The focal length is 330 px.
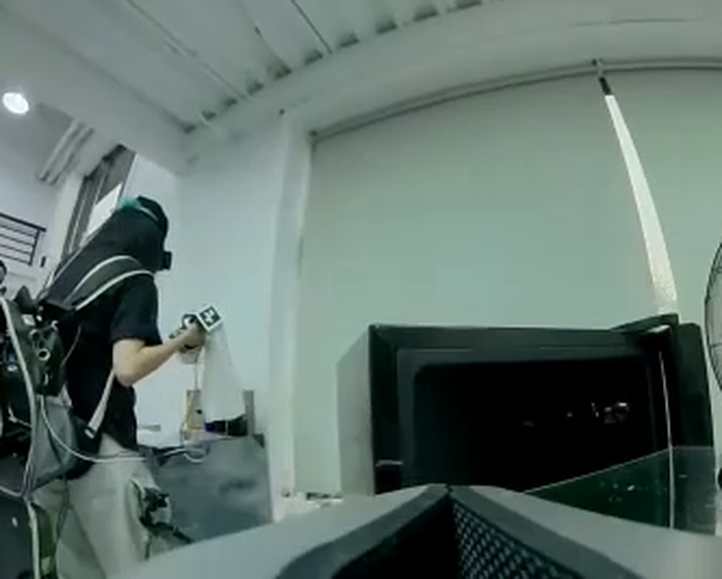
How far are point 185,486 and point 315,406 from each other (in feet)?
2.371

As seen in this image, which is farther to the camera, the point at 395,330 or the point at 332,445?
the point at 332,445

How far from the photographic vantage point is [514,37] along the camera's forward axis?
1.369m

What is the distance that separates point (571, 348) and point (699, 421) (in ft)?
0.662

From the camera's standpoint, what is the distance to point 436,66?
5.276 ft

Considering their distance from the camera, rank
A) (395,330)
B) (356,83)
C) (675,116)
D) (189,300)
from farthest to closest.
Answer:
1. (189,300)
2. (356,83)
3. (675,116)
4. (395,330)

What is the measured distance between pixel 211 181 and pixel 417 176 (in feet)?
4.773

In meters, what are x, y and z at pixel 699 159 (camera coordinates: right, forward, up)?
(1.516, 0.983, 0.688)

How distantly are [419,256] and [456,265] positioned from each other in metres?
0.190

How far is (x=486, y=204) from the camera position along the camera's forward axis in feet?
4.762

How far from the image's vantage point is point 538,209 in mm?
1324

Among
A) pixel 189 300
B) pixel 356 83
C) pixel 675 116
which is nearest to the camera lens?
pixel 675 116

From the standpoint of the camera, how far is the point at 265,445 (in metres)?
1.412

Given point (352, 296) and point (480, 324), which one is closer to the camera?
point (480, 324)

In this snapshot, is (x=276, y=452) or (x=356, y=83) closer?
(x=276, y=452)

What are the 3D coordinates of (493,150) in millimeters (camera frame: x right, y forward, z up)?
(634, 1508, 719)

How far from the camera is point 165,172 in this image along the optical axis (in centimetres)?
268.8

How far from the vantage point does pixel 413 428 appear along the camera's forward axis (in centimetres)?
24.0

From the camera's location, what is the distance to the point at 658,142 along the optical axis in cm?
110.5

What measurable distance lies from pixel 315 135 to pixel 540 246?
1.619 meters

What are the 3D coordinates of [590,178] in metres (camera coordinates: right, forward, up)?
(1.017, 1.236, 0.545)

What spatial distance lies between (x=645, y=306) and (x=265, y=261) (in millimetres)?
1804

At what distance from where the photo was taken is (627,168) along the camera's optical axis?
1159 millimetres
